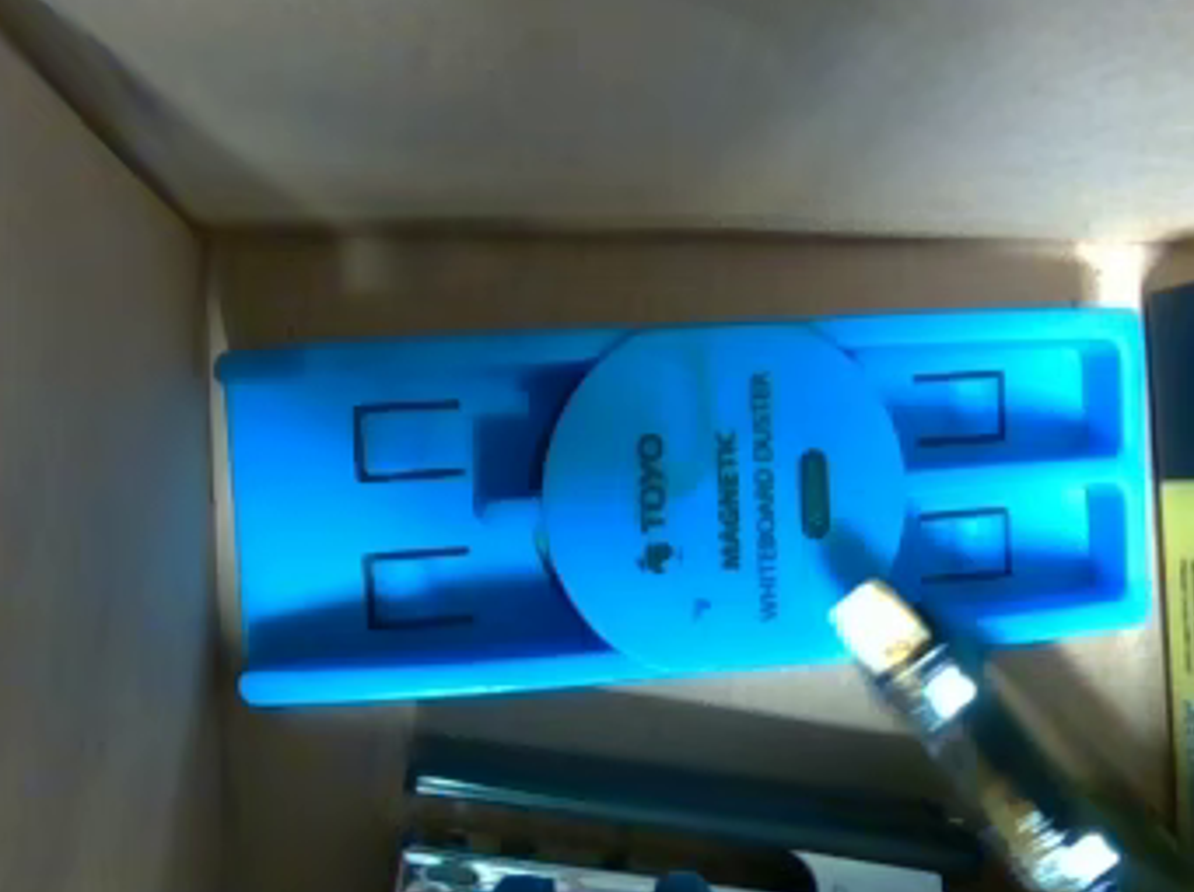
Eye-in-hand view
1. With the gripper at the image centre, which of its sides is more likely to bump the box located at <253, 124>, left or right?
Left
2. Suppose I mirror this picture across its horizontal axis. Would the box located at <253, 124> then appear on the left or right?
Left
